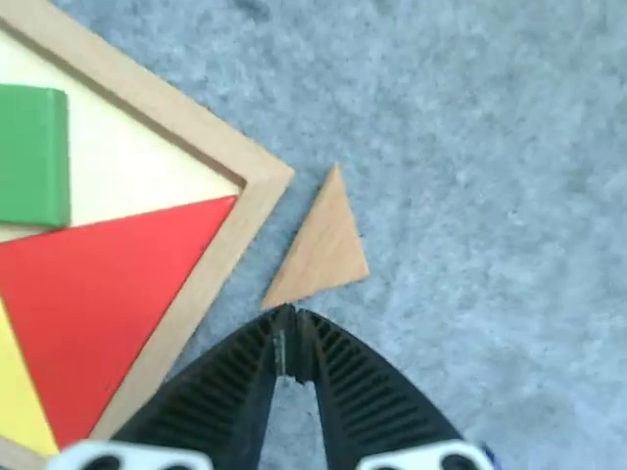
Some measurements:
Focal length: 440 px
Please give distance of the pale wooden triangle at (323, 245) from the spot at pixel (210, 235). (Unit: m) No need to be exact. 0.03 m
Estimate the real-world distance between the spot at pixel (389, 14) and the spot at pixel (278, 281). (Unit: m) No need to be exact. 0.08 m
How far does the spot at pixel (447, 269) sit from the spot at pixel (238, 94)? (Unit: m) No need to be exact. 0.08 m
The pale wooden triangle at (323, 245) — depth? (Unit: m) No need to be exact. 0.13 m
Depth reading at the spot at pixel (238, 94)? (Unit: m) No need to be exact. 0.13 m
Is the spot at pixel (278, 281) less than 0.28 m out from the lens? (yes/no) yes
